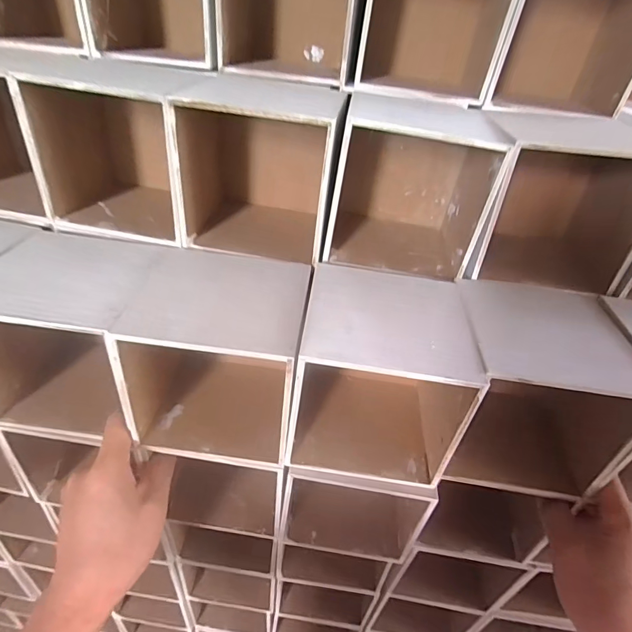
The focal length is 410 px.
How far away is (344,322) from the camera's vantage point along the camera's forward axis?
0.868 ft

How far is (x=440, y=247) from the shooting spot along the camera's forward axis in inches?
14.70

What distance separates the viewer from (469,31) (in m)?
0.401

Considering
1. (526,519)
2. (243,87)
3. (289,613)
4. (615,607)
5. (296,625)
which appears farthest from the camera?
(296,625)

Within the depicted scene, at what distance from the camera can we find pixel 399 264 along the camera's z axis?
0.345m

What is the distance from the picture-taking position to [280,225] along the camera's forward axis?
383 millimetres

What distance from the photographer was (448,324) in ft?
0.885

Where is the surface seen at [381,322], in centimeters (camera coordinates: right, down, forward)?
(4.2, 0.4, 26.5)

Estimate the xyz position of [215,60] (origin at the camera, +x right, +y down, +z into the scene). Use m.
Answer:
(-0.087, -0.221, 0.359)

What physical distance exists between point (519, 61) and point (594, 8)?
0.072 m

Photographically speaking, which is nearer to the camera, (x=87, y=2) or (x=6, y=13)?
(x=87, y=2)

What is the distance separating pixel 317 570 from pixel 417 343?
33.4 cm

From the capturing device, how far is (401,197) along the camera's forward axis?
396 mm

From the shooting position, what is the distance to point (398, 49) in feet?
1.383

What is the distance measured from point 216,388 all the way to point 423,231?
0.239m

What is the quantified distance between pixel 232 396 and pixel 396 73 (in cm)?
36.9

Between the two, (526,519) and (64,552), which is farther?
(526,519)

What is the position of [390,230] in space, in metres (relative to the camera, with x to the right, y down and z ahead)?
(0.070, -0.081, 0.391)

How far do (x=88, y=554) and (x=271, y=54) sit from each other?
18.50 inches

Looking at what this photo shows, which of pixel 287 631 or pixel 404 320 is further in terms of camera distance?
pixel 287 631

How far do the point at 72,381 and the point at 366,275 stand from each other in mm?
259

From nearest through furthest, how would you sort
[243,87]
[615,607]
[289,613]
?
[615,607], [243,87], [289,613]

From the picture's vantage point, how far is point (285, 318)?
0.266m
